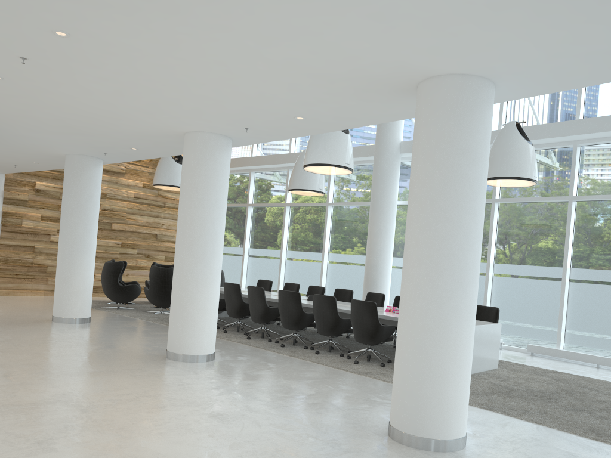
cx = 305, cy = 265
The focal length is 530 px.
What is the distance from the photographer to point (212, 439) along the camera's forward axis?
165 inches

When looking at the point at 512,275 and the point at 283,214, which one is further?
the point at 283,214

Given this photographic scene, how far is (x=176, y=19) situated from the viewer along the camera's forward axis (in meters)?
3.76

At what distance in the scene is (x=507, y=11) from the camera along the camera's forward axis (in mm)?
3256

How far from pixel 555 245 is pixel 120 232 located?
11681 mm

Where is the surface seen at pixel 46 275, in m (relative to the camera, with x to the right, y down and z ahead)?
(-6.99, 0.27, 14.27)

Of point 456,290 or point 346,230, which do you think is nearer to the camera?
point 456,290

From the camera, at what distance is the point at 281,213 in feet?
52.6

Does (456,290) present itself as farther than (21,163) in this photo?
No

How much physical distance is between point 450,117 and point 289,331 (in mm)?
7287

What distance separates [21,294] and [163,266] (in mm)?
3671

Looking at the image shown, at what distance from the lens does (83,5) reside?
12.0 feet

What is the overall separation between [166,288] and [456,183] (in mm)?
8989

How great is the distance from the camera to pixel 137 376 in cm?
609

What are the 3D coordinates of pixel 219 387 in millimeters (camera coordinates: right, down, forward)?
(-947, 1353, 5853)

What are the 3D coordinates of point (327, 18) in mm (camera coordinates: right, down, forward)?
(146, -1660, 3548)

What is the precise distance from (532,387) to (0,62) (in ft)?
24.0

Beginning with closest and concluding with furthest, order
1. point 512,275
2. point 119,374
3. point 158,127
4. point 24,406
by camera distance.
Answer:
1. point 24,406
2. point 119,374
3. point 158,127
4. point 512,275

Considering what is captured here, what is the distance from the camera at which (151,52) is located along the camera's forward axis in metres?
4.41

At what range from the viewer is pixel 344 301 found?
449 inches

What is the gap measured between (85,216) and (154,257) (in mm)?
6880

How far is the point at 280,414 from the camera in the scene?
5.04 meters

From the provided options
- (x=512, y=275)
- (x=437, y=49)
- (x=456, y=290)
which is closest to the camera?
(x=437, y=49)
